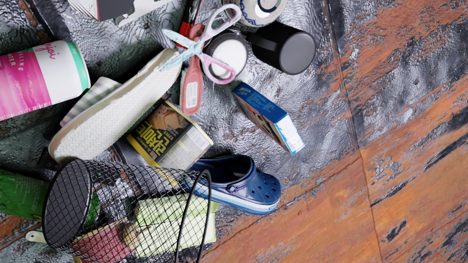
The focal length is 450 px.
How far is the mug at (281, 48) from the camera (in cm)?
80.2
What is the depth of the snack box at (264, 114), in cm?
82.4
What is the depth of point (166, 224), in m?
0.899
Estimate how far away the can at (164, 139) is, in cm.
77.7
